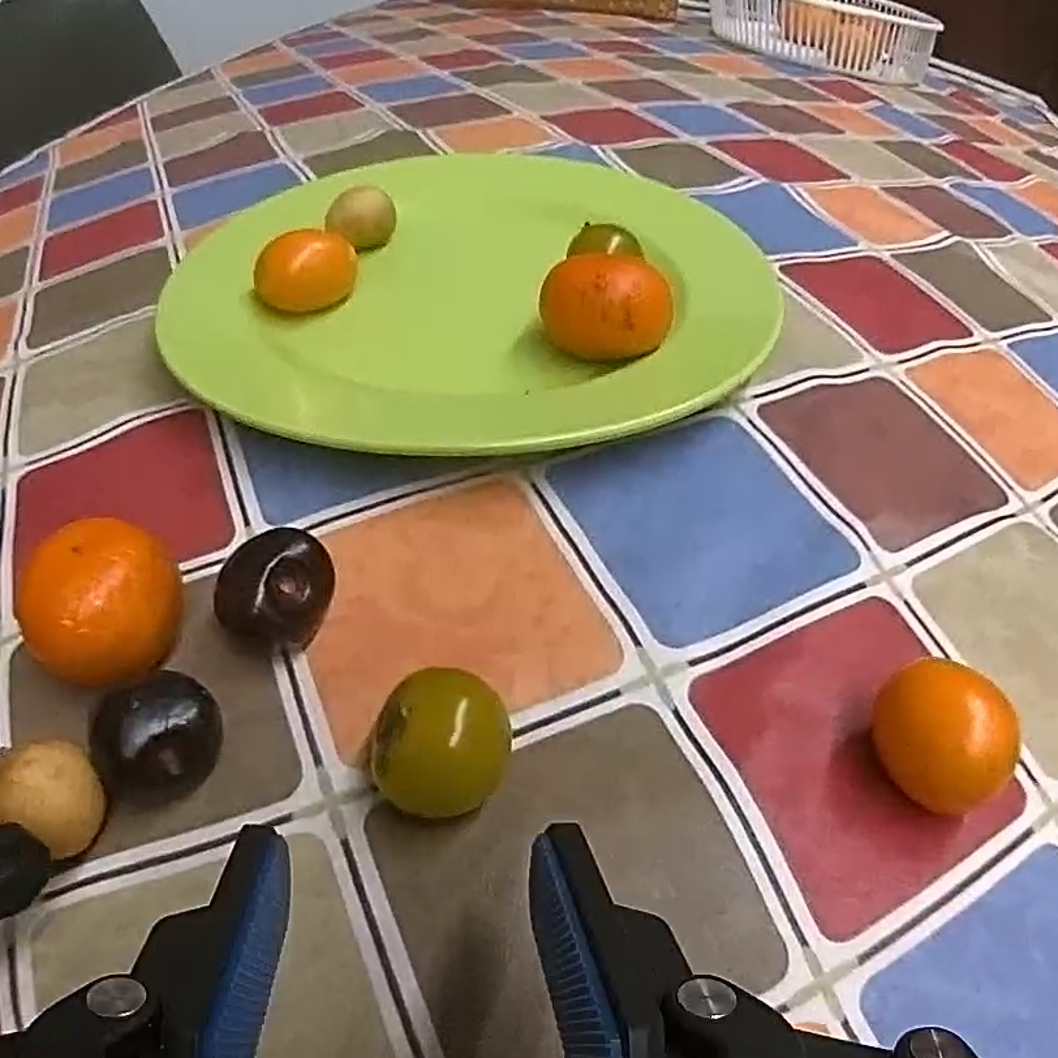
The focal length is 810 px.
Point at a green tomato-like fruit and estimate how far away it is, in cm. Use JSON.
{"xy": [441, 743], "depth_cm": 14.3}
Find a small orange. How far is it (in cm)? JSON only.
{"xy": [946, 736], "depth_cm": 13.3}
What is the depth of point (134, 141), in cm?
48.3
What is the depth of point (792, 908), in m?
0.139
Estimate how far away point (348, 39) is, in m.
0.650
